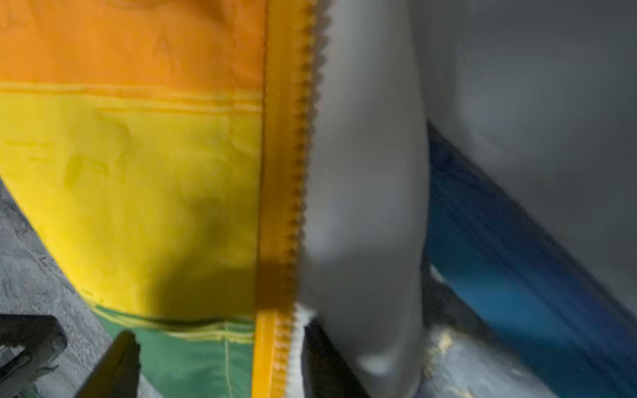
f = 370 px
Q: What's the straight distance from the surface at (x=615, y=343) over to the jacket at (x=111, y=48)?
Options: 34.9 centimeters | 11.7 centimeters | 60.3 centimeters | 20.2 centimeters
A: 11.7 centimeters
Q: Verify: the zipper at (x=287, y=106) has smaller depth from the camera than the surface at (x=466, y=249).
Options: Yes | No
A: Yes
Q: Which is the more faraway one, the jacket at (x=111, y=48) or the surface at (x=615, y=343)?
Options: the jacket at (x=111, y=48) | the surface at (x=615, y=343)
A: the surface at (x=615, y=343)
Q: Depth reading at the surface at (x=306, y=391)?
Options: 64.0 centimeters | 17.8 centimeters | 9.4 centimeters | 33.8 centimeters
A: 9.4 centimeters
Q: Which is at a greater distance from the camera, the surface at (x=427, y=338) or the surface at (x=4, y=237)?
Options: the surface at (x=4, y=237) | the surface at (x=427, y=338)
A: the surface at (x=4, y=237)
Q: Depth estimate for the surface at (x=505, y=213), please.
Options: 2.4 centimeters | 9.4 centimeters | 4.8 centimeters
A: 9.4 centimeters
